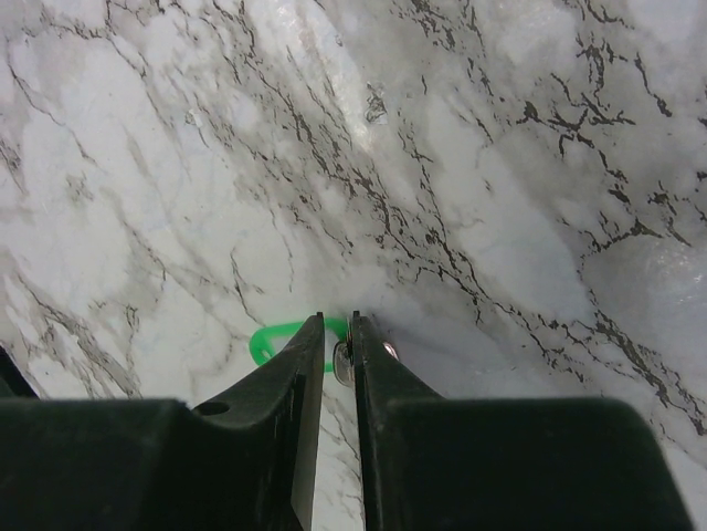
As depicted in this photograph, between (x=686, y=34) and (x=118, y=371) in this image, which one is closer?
(x=686, y=34)

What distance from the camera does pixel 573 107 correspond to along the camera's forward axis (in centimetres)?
10.9

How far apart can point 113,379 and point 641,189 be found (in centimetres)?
24.6

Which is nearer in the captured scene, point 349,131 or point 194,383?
point 349,131

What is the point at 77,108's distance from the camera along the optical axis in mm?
172

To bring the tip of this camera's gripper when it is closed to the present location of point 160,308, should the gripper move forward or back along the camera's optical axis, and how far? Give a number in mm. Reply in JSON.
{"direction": "forward", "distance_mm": 44}

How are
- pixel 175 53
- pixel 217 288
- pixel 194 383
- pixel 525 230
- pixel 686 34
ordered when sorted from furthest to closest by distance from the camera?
pixel 194 383 → pixel 217 288 → pixel 175 53 → pixel 525 230 → pixel 686 34

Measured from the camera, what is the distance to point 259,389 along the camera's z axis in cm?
8.4

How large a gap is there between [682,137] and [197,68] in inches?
5.64

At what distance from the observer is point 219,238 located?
167 mm

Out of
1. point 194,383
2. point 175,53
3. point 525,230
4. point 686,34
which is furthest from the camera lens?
point 194,383

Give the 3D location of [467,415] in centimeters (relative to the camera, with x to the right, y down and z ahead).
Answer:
(0.9, 1.1, 3.3)

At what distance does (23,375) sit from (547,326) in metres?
0.297

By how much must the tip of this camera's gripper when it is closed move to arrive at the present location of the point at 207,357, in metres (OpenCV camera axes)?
(-0.060, 0.020, 0.044)

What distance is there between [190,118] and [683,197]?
0.499 ft

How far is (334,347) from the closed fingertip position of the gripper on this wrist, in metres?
0.017

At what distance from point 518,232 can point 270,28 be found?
0.097m

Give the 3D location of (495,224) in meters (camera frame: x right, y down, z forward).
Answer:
(0.040, -0.013, 0.126)

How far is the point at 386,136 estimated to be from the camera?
129mm

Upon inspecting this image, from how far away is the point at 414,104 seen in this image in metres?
0.123

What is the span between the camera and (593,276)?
0.120m

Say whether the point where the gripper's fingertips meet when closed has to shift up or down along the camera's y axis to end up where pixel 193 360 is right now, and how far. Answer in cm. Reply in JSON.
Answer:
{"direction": "down", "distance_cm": 2.2}

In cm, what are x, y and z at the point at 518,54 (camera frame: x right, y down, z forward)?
(4.1, -5.4, 10.9)

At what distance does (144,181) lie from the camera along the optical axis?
17.2 centimetres

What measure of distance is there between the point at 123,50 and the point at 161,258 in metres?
0.079

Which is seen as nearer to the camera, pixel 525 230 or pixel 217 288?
pixel 525 230

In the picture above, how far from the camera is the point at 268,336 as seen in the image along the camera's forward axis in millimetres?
173
